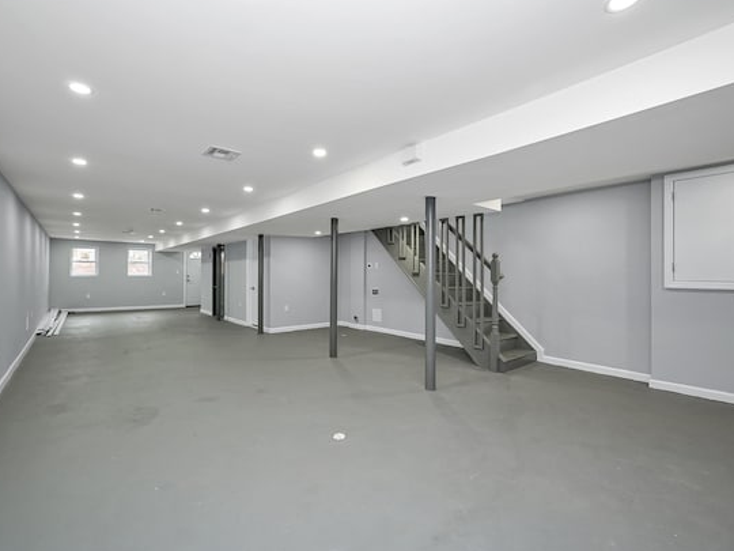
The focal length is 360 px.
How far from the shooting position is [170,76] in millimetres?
2197

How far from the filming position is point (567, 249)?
215 inches

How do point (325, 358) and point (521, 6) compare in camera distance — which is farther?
point (325, 358)

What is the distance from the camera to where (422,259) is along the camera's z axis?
6.82m

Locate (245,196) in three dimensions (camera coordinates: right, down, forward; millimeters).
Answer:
(-1915, -1236, 5600)

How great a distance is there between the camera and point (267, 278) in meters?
8.36

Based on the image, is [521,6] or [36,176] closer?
[521,6]

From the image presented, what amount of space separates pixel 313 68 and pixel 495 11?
3.33 ft

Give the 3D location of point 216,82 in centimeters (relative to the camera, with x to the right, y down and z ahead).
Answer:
(-97, -124, 227)

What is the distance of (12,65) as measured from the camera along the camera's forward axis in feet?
6.63

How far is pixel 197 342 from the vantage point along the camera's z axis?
7.08m

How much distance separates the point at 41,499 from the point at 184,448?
33.6 inches

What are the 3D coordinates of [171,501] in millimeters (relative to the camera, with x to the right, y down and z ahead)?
(-1144, 1316, 2098)

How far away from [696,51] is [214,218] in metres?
7.64

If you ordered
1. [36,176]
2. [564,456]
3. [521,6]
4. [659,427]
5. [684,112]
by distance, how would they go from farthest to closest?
1. [36,176]
2. [659,427]
3. [564,456]
4. [684,112]
5. [521,6]

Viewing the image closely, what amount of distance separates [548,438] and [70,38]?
13.6ft

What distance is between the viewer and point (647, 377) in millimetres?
4754

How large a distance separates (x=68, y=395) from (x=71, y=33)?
381cm

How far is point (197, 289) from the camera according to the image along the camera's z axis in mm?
14320

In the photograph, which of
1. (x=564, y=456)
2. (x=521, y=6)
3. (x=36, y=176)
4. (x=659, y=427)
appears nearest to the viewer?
(x=521, y=6)

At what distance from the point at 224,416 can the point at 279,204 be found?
11.1 ft

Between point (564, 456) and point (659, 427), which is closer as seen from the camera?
point (564, 456)

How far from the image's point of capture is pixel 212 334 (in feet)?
26.3
